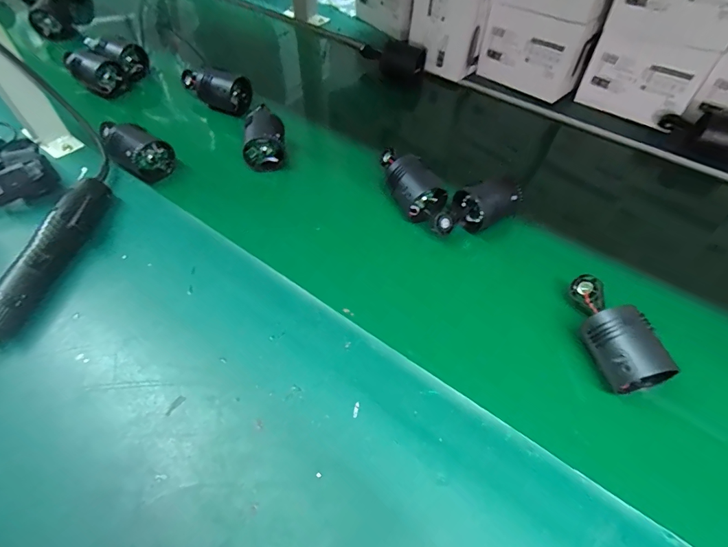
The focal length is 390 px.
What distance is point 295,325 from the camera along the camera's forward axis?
395mm

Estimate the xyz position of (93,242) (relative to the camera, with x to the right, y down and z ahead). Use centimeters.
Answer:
(-30.8, -3.5, 44.5)

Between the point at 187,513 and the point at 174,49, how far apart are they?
6.606 feet

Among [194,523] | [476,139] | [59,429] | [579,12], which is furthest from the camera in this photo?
[476,139]

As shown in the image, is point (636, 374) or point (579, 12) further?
point (579, 12)

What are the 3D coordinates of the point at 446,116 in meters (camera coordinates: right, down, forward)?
(0.163, -0.311, 0.775)

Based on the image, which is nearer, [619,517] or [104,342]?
[619,517]

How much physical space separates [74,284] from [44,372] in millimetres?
102

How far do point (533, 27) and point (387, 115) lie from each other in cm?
36.0

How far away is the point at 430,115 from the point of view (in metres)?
0.785

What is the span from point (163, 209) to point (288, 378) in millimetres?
273

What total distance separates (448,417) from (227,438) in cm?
18.7

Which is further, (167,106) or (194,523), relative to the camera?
(167,106)

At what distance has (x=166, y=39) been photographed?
1.713 meters

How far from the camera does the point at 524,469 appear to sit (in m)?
0.319

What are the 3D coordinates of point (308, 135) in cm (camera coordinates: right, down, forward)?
(-14.9, -36.6, 104.1)

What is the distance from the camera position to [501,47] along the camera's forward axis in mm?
668

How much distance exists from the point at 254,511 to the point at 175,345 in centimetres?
16.9

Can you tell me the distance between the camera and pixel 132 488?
0.300 meters

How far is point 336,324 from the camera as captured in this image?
39.5cm

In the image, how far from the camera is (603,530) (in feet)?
0.961

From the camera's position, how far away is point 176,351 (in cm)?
37.3

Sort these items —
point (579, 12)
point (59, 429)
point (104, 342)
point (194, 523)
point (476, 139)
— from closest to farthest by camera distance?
1. point (194, 523)
2. point (59, 429)
3. point (104, 342)
4. point (579, 12)
5. point (476, 139)
